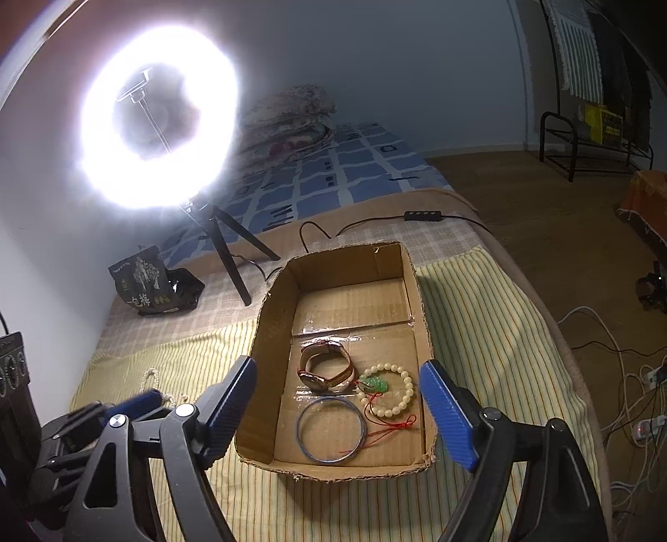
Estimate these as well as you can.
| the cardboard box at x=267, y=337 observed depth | 28.8 cm. |
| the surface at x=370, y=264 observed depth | 33.9 cm. |
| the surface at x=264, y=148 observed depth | 95.4 cm. |
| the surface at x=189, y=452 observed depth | 5.4 cm. |
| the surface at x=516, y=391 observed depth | 20.1 cm. |
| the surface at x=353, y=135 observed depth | 110.5 cm. |
